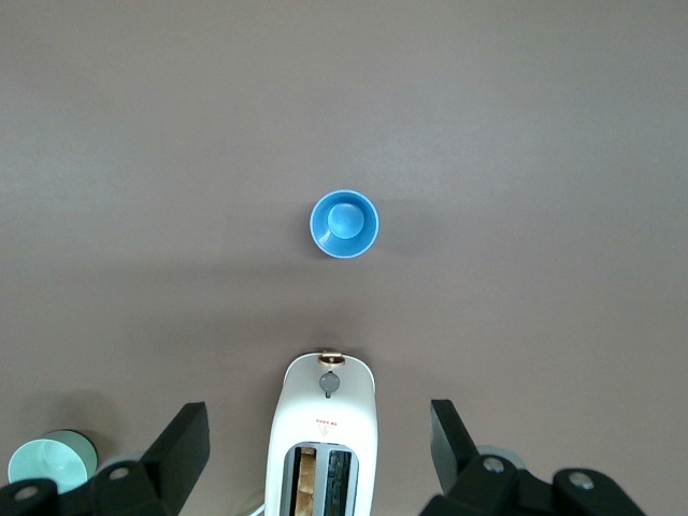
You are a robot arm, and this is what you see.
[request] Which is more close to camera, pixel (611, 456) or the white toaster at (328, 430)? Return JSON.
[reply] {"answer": "white toaster at (328, 430)"}
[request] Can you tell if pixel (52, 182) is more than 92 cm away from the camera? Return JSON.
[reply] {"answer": false}
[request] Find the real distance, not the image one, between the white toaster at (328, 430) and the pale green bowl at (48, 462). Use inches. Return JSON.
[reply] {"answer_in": 19.6}
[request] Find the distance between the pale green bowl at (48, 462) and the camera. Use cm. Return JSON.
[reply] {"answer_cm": 65.2}
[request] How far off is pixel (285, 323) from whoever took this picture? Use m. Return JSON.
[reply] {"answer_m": 0.635}
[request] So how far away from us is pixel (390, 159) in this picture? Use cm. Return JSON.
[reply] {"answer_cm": 59.5}
